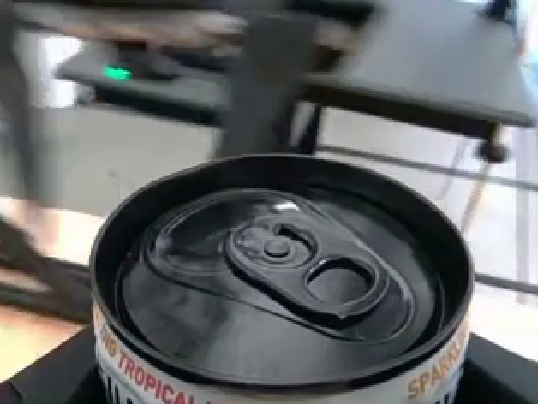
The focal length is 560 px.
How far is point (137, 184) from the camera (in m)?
2.323
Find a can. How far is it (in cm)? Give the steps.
Location: (278, 353)
Edges: (95, 348), (466, 348)
Size in pixels = 466 - 95 = 371 px
True size: about 5.1 cm
Distance from the camera = focal length * true size / size in pixels = 560 * 5.1 / 371 = 7.7 cm
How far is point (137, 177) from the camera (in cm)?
235.8
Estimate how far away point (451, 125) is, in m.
0.830
